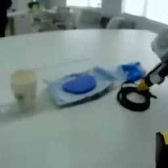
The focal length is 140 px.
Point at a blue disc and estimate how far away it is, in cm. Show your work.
Position in the image: (80, 84)
Opposite edges: (63, 84), (96, 84)
Apparent size = 96 - 63 = 33 px
Physical size ≈ 9.7 cm
Depth = focal length · physical size / apparent size = 140 · 9.7 / 33 = 41.2 cm
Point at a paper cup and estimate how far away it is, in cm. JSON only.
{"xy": [23, 88], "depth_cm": 28.3}
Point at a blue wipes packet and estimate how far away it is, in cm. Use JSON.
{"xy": [130, 71], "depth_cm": 50.5}
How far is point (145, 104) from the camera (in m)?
0.35
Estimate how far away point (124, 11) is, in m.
2.59
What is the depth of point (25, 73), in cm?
32.4
